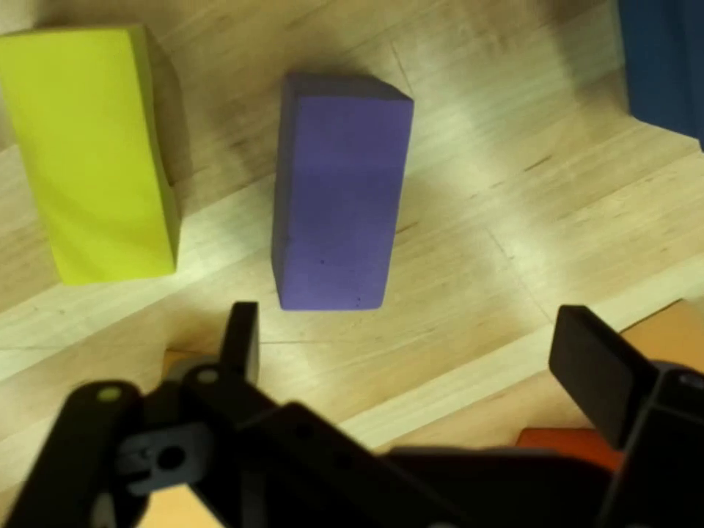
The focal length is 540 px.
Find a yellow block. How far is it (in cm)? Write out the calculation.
Location: (83, 157)
Endpoints: (70, 28), (108, 281)
Size in pixels = √((108 - 70)² + (281 - 28)²) = 256 px
True size ≈ 7.6 cm
Distance from the camera = focal length · true size / size in pixels = 540 · 7.6 / 256 = 16.0 cm
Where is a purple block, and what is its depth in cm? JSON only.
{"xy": [345, 205], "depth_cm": 17.8}
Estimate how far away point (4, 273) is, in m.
0.208
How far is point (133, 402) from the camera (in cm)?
10.4
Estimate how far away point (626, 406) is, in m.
0.125
